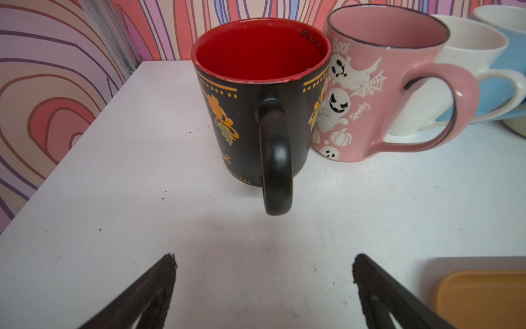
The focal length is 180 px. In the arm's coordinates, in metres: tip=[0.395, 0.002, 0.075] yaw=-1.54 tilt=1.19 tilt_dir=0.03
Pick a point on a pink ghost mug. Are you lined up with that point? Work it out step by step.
Pink ghost mug: pixel (370, 99)
Where the gripper would land if lowered vertically: (264, 288)
Error right in the picture: about 0.083 m
Error up in the picture: about 0.103 m
Picture right, in the arm's axes = (cos(yaw), sin(yaw)) = (cos(-1.54), sin(-1.54)) = (0.031, -1.000)
Picture up, in the arm's axes = (-sin(yaw), cos(yaw)) = (1.000, 0.031)
Move = error right * picture right + error up * picture up = 0.083 * (0.031, -1.000) + 0.103 * (1.000, 0.031) = (0.106, -0.080) m
Goal = tip + move = (0.395, 0.002) + (0.106, -0.080) = (0.501, -0.078) m
Distance to move = sqrt(0.106^2 + (-0.080)^2) = 0.133 m
Lined up (within 0.02 m)? 0.133 >= 0.02, so no
